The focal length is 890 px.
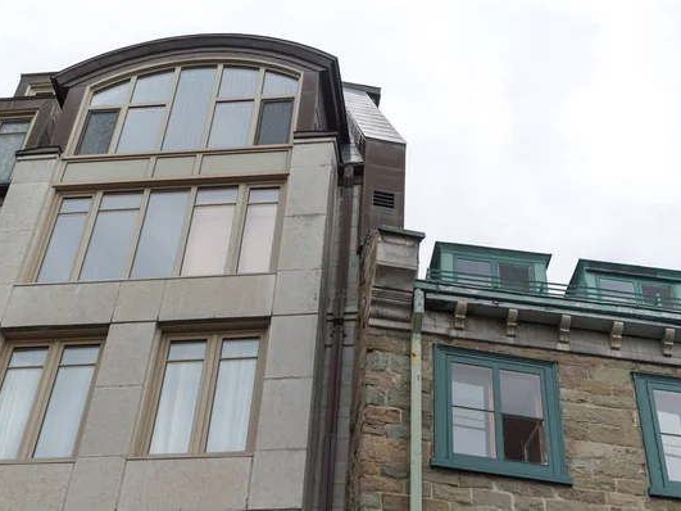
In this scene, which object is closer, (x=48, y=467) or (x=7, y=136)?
(x=48, y=467)

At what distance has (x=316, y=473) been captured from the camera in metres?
15.0

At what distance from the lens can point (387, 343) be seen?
15.0 m

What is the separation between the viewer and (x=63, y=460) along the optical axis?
14903mm

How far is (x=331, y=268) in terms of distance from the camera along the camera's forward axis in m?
18.1

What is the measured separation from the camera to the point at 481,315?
605 inches

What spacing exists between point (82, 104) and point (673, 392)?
47.0ft

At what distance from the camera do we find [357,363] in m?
15.9

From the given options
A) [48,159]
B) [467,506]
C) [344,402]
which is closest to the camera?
[467,506]

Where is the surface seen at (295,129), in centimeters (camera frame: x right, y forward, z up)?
(-98, 1948, 275)

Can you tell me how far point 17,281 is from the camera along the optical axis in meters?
17.5

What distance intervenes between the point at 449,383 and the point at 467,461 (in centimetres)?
142

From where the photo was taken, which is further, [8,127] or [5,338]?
[8,127]

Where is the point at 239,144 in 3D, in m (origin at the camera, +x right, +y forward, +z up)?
(-2.20, 19.44, 2.41)

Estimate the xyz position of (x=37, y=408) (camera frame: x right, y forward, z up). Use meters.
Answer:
(-5.36, 15.82, -2.71)

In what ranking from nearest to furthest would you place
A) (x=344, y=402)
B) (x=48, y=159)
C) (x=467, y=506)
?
(x=467, y=506), (x=344, y=402), (x=48, y=159)

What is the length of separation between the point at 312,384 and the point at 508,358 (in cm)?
334

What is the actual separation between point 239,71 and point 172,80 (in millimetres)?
1573

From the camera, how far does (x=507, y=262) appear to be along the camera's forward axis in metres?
17.8

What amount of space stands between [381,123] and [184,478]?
11446 millimetres

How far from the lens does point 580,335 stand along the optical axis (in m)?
15.4

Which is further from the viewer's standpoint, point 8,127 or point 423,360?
point 8,127

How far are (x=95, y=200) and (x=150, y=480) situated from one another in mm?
6928
